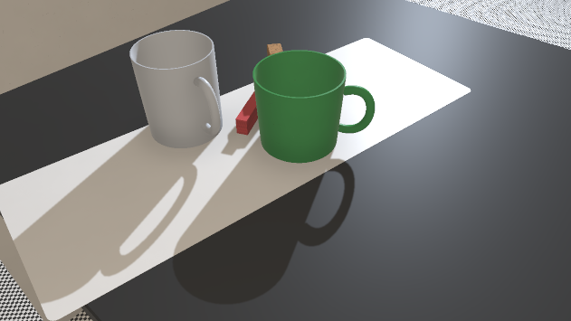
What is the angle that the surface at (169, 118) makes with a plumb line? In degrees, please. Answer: 1°
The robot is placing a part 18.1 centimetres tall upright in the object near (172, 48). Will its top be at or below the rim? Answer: No
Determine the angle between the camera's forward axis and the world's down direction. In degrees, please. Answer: 49°
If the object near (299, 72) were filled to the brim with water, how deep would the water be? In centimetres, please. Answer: 8.0 centimetres
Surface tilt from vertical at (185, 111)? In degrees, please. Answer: 1°
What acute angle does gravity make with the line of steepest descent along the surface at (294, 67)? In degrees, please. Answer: 3°
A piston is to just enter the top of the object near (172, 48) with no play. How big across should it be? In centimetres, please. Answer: 8.7 centimetres
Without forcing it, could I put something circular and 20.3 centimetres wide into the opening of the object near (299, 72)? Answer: No
